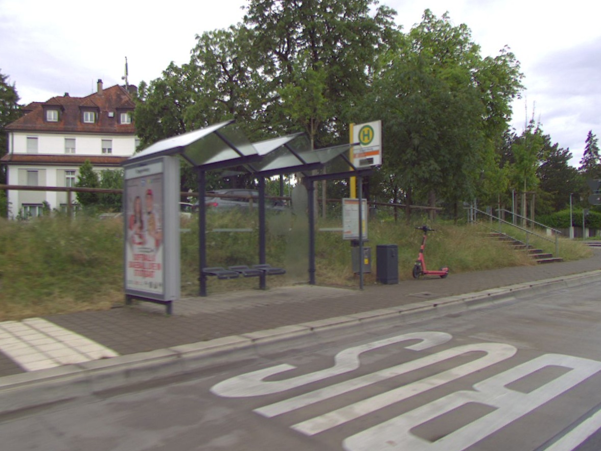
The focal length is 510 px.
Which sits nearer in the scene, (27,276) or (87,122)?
(27,276)

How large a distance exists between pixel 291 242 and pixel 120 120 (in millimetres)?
42940

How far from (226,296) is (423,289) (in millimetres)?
4040

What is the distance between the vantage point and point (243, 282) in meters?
10.4

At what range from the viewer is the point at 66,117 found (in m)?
48.9

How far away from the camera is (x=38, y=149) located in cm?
4683

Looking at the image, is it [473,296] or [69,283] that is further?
[473,296]

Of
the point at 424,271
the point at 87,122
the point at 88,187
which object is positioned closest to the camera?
the point at 88,187

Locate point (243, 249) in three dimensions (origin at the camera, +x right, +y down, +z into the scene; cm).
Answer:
(-131, 52, 1134)

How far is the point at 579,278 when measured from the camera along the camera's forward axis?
44.7 feet

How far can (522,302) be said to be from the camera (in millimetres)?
10010

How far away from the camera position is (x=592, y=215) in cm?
6433

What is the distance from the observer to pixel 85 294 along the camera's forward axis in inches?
315

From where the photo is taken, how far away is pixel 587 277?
45.5 feet

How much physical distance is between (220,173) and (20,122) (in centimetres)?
3158

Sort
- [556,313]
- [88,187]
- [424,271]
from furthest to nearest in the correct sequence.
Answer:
1. [424,271]
2. [88,187]
3. [556,313]

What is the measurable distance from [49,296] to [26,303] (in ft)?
1.26

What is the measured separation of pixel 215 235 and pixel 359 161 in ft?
11.9

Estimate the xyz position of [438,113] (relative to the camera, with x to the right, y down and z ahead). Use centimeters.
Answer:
(468, -372, 1820)

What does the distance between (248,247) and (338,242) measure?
2.92 meters

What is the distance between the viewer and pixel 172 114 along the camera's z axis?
28.6 meters

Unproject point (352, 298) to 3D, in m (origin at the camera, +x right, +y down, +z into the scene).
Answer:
(0.88, 1.21, 8.94)

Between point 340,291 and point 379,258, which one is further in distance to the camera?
point 379,258
